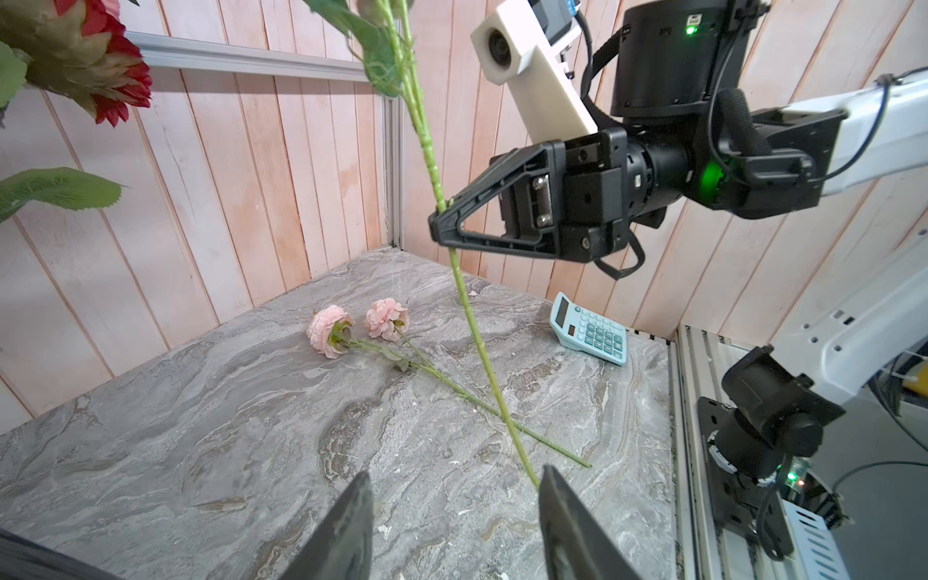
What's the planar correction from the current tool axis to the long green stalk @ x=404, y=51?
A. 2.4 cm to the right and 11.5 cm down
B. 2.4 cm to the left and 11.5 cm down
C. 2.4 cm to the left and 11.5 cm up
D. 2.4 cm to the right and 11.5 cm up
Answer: C.
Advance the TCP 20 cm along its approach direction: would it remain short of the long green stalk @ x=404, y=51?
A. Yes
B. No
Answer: B.
